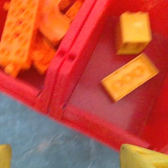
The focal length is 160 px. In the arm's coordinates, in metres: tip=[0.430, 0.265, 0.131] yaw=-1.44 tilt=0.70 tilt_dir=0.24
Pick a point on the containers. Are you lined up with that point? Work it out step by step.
Containers: at (55, 77)
Spot straight below the gripper: (73, 140)
Gap right in the image ≈ -0.012 m
Gap up in the image ≈ 0.059 m
Image right, in the arm's axes = (cos(yaw), sin(yaw)) = (cos(-1.44), sin(-1.44)) = (0.130, -0.991)
Image up, in the arm's axes = (-sin(yaw), cos(yaw)) = (0.991, 0.130)
Move = gap right × image right + gap up × image up = -0.012 × (0.130, -0.991) + 0.059 × (0.991, 0.130) = (0.057, 0.020) m
New position = tip + move = (0.430, 0.265) + (0.057, 0.020) = (0.487, 0.285) m
Distance to move = √(0.057² + 0.020²) = 0.060 m
Lined up (within 0.02 m)? 0.060 ≥ 0.02, so no
